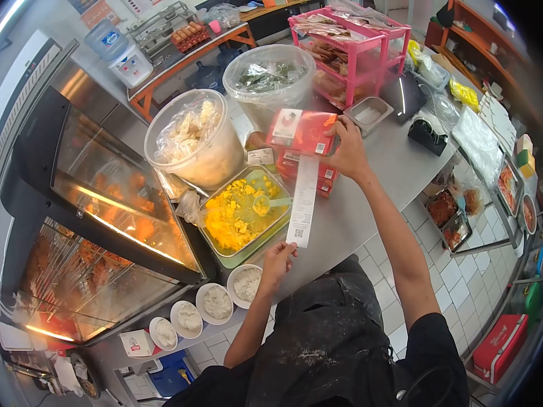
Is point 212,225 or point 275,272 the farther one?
point 212,225

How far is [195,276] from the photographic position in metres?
0.51

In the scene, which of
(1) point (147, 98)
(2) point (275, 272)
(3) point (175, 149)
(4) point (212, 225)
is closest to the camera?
(2) point (275, 272)

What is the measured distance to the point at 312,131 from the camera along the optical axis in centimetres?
47.4

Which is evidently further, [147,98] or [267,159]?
[147,98]

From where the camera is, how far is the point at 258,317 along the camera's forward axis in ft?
1.37

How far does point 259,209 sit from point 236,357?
0.43m

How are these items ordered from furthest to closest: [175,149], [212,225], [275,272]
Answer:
[212,225] → [175,149] → [275,272]

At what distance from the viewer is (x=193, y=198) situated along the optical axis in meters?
0.62

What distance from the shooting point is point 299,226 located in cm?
52.5

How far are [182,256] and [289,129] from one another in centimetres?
45.1

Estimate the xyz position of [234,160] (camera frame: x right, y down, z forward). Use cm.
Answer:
(-11.9, -14.3, 66.6)

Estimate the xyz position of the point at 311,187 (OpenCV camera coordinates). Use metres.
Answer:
(0.106, -0.043, 0.547)

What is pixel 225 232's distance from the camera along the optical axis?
2.073 ft

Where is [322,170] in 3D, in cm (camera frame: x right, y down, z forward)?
(13.9, -9.0, 55.5)

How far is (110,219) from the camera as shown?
16.51 inches

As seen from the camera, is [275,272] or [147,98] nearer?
[275,272]

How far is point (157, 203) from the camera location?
2.001ft

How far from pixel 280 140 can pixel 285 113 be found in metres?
0.08

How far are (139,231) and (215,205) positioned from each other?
0.868 feet

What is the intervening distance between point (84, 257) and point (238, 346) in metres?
0.49

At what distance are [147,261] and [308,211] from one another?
40.6cm

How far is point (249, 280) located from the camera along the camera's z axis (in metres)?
0.59
